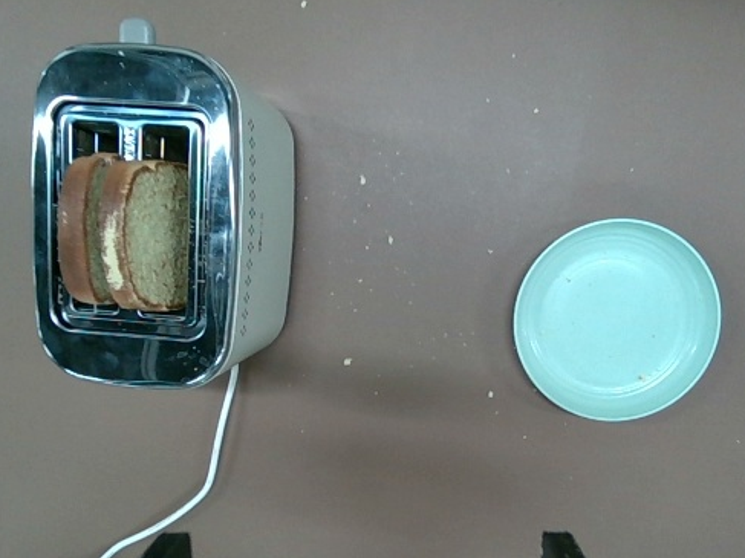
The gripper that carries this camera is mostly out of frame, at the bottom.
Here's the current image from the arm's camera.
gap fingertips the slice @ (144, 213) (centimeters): 32
